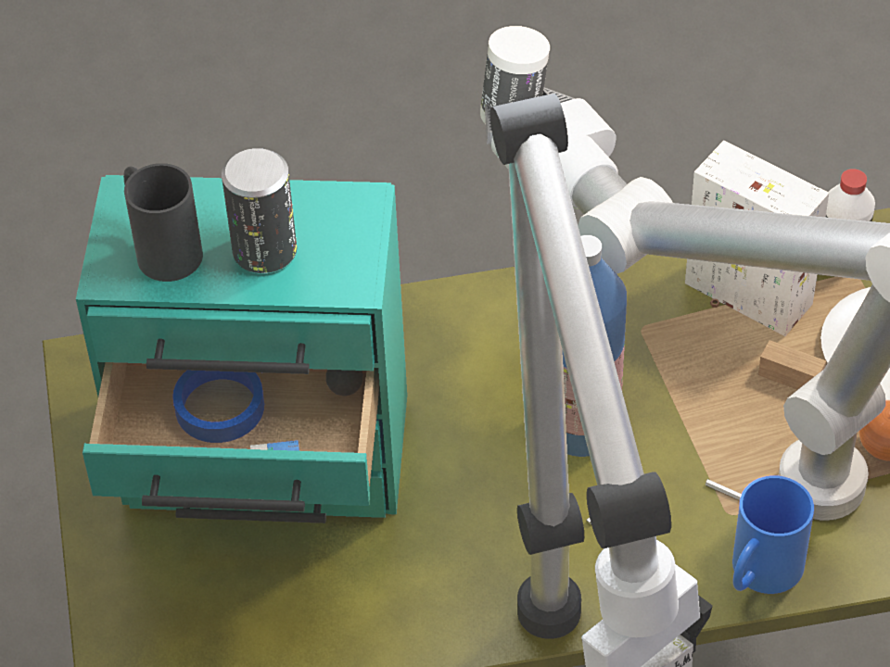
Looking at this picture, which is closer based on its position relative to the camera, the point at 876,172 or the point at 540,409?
the point at 540,409

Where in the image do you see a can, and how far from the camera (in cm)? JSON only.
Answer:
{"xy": [260, 210], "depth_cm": 229.7}

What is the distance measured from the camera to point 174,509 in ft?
8.58

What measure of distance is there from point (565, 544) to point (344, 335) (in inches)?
12.23

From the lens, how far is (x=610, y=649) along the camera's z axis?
78.49 inches

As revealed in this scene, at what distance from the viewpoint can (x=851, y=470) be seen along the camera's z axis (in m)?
2.60

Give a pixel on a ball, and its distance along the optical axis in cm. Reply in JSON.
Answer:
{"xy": [344, 381], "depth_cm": 246.1}

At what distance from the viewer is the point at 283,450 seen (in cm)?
235.3

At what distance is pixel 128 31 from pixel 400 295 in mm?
1613

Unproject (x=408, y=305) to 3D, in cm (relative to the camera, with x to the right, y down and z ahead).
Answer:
(-4.4, -3.4, 281.1)

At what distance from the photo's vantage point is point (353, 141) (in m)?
3.84

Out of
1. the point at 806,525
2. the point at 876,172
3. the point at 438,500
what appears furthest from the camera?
the point at 876,172

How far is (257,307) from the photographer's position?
2.35m

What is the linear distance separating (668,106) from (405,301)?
3.903 feet

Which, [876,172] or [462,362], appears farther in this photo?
[876,172]

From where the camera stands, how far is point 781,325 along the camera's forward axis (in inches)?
108.41

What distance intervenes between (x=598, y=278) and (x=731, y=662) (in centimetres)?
91.9

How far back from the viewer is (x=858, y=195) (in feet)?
9.01

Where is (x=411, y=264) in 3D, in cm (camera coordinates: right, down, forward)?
(-5.3, -10.8, 367.0)
